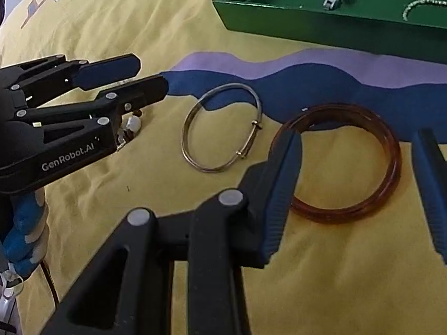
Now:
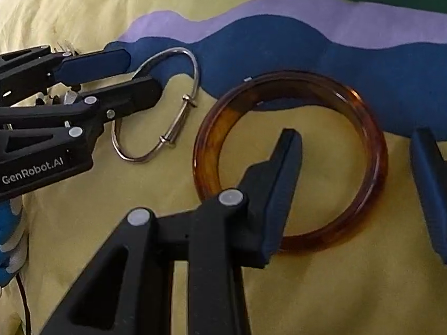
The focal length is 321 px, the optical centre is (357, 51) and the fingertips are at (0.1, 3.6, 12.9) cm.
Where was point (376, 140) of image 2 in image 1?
[394, 147]
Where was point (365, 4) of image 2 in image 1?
[384, 57]
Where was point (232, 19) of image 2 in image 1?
[284, 65]
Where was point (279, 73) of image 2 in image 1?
[325, 105]
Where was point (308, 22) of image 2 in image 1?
[343, 69]
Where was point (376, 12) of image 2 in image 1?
[392, 62]
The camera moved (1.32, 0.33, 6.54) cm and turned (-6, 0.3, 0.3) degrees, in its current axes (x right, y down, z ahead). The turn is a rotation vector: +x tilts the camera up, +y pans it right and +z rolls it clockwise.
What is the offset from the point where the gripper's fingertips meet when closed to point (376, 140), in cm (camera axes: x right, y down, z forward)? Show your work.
In image 1: (394, 147)
Lens distortion: too large to triangulate
Depth: about 11.0 cm
Right of the camera: about 0.7 cm
Down from the camera: about 3.2 cm
Offset = (right, down, depth) - fingertips = (0.7, 3.2, 11.0) - (0.1, 3.6, 12.9) = (0.6, -0.4, -1.9) cm
Between the fingers? yes
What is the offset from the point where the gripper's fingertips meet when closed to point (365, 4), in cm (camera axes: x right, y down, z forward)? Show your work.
In image 1: (384, 57)
Lens distortion: small
With the camera's turn undone = (384, 57) rotated by (6, -0.3, -0.3) degrees = (382, 23)
Disparity in y = 23 - 4 = 19 px
Pixels from centre = 23 - 51 = -28 px
Depth = (focal length * move down - pixels from centre * move ahead) / disparity = (321 * 0.33 - (-28) * 6.54) / 19 = (105.93 - (-183.12)) / 19 = 289.05 / 19 = 15.2 cm
Right of the camera = (x - centre x) * depth / focal length = (365 - 357) * 15.2 / 321 = 0.4 cm
Down from the camera = (y - centre y) * depth / focal length = (4 - 51) * 15.2 / 321 = -2.2 cm
Offset = (right, down, depth) - fingertips = (0.4, -2.2, 15.2) - (0.1, 3.6, 12.9) = (0.3, -5.8, 2.3) cm
Between the fingers? no
